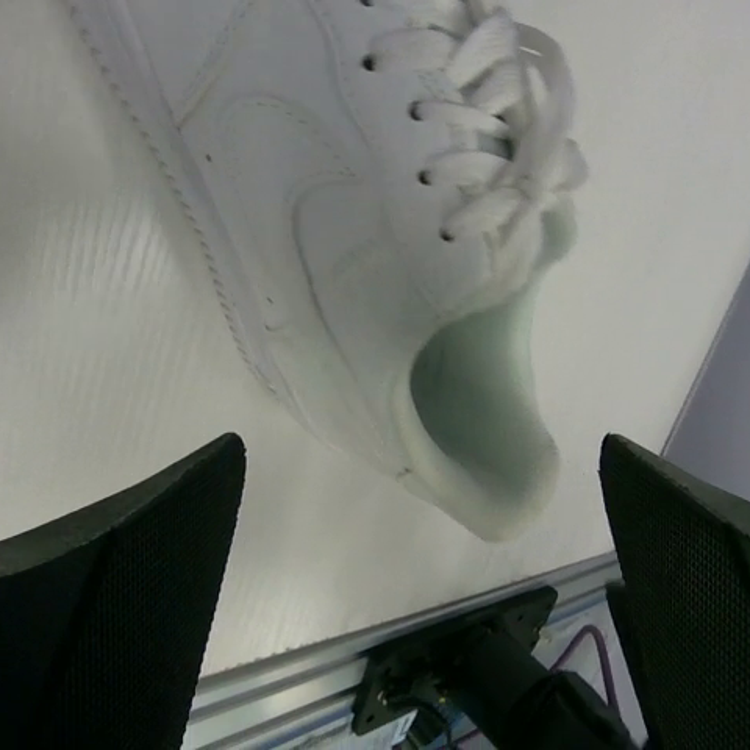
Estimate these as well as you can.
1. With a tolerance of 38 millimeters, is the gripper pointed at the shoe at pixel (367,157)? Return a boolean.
False
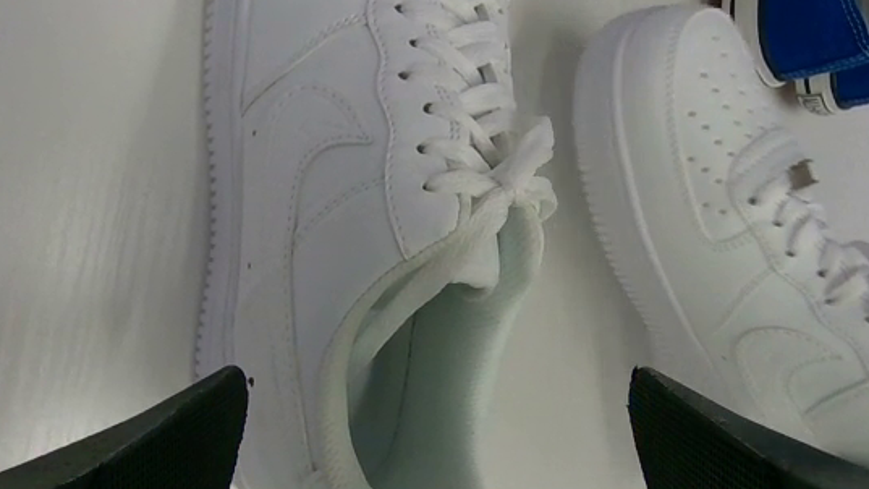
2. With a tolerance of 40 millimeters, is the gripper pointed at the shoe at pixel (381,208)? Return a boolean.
True
